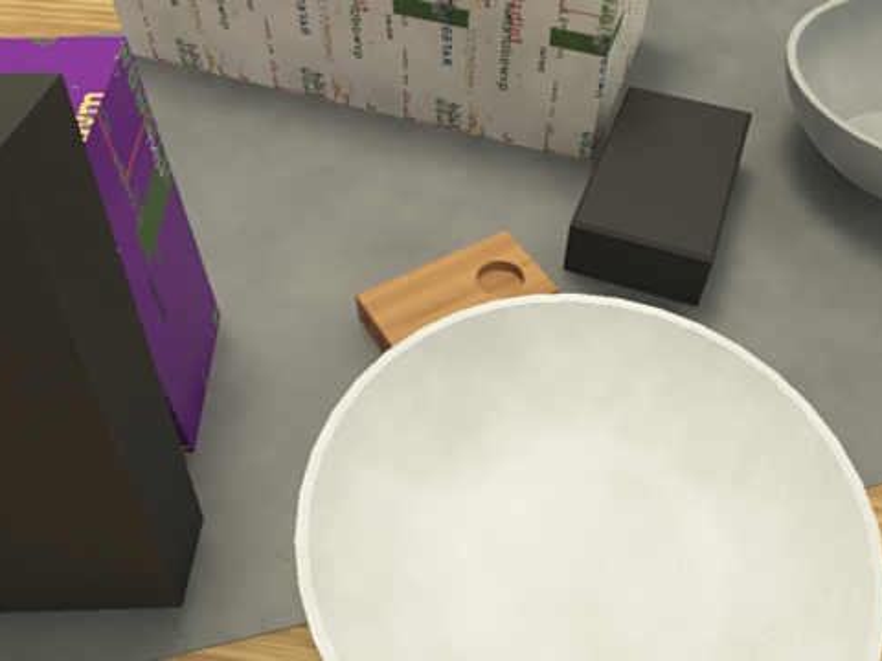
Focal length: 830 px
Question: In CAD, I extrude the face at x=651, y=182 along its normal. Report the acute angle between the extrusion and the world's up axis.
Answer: 0°

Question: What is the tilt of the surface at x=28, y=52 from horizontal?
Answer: 0°

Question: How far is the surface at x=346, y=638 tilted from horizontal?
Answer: 56°

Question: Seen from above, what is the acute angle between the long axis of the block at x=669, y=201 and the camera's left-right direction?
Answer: 68°

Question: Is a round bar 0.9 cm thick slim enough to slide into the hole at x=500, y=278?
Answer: yes

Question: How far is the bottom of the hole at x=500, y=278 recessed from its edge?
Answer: 0.5 cm

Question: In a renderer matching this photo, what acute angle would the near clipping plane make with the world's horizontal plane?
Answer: 39°

